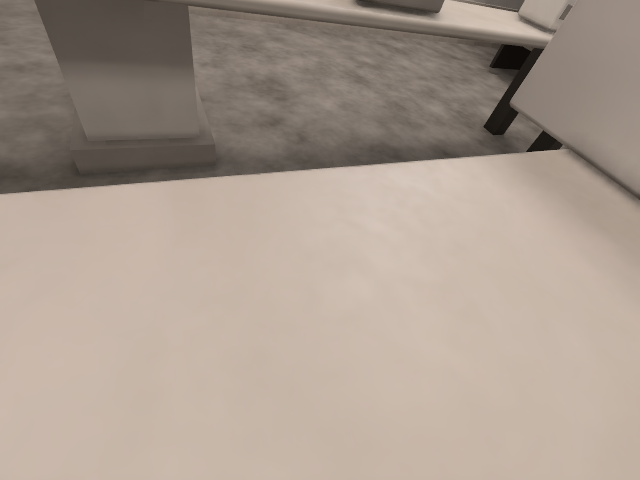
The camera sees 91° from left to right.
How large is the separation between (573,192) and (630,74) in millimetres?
222

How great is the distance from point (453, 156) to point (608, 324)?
78.32 inches

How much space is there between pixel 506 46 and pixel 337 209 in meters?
4.17

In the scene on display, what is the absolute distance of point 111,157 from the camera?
1.34 meters

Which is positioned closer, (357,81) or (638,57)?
(638,57)

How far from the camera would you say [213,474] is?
19.0 centimetres

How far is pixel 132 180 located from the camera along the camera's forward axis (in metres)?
1.38

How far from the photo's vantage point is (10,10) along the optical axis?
2193mm

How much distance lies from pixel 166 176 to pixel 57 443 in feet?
4.70

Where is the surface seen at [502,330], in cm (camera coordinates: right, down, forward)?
(17.6, 8.7, 30.4)

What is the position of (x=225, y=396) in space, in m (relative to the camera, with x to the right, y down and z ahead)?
(-0.066, 0.109, 0.219)

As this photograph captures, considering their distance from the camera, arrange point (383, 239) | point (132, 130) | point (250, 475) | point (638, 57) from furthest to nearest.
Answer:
point (132, 130) → point (638, 57) → point (383, 239) → point (250, 475)

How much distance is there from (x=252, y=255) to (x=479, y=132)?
8.749 feet

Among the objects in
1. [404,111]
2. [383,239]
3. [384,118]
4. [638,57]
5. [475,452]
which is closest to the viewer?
[475,452]

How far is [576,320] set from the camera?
0.33 metres

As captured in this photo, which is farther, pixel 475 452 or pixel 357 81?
pixel 357 81

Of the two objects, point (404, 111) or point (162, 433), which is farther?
point (404, 111)

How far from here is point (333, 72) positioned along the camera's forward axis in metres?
2.65

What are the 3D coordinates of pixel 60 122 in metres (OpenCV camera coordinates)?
(-1.263, -0.572, 1.536)

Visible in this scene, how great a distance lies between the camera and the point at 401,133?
218.6cm

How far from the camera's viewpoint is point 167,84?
4.154ft

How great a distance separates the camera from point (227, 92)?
2.06m

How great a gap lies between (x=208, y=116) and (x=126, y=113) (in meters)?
0.60
